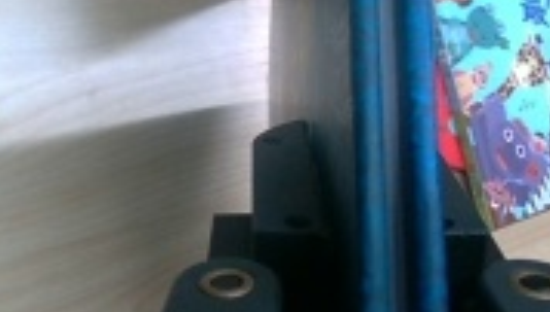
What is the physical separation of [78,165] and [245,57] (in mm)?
120

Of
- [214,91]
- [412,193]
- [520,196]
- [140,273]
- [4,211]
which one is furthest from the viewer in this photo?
[520,196]

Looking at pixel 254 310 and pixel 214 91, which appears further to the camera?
pixel 214 91

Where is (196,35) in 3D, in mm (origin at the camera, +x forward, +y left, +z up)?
(392, 46, 70)

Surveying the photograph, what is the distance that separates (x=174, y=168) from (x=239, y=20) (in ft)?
0.333

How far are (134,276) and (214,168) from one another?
0.249 feet

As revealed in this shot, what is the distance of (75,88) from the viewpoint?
1.159 ft

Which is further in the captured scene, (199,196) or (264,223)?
(199,196)

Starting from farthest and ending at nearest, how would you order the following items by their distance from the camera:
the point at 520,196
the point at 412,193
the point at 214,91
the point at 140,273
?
the point at 520,196 → the point at 214,91 → the point at 140,273 → the point at 412,193

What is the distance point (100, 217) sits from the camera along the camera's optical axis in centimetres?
35.0

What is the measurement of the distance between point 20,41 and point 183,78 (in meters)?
0.090

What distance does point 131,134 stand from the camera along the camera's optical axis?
1.195 feet

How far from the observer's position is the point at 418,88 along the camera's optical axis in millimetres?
71

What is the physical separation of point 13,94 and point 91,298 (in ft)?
0.363

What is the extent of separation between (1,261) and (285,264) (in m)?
0.279

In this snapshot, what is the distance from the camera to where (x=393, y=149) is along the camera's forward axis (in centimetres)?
7.1

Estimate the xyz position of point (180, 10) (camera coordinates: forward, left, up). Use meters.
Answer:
(0.389, 0.055, 0.084)

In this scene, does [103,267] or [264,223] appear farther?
[103,267]

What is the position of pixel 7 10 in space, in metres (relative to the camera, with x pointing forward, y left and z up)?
(0.343, 0.137, 0.074)

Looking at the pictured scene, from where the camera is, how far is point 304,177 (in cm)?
9.6

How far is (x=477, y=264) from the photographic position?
0.080 metres

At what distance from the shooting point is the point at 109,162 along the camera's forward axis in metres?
0.356

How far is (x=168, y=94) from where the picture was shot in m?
0.378
